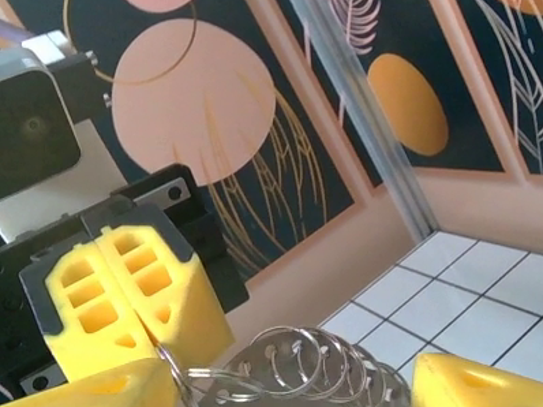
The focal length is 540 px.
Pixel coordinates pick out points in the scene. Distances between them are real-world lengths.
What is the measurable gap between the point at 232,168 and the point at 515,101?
422mm

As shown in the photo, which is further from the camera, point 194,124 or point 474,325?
point 194,124

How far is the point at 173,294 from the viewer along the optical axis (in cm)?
16.2

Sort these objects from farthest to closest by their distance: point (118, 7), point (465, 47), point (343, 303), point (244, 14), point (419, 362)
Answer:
point (343, 303) → point (244, 14) → point (118, 7) → point (465, 47) → point (419, 362)

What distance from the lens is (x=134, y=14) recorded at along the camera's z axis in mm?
776

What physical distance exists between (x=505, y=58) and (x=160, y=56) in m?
0.477

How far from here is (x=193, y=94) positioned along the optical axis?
2.696ft

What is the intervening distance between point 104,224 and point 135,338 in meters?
0.057

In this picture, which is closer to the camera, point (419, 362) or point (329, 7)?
point (419, 362)

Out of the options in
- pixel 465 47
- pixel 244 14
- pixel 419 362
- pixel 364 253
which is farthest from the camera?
pixel 364 253

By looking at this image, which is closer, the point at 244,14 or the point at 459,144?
the point at 459,144

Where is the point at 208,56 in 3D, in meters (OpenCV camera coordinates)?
(-0.097, -0.226, 0.823)

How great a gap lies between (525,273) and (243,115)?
47.0 cm

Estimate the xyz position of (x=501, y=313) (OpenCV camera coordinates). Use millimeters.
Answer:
(286, 137, 669)

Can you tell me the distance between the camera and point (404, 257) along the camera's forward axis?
2.997ft

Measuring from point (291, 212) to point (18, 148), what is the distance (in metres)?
0.727

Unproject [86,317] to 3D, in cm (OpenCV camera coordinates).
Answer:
(-5.5, 3.4, 16.2)

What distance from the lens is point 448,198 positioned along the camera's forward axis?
2.913ft

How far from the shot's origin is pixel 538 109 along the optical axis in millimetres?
618

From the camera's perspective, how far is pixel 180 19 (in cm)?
80.2

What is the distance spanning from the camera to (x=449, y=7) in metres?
0.641

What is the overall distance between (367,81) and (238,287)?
2.323ft

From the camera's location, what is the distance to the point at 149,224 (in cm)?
19.1
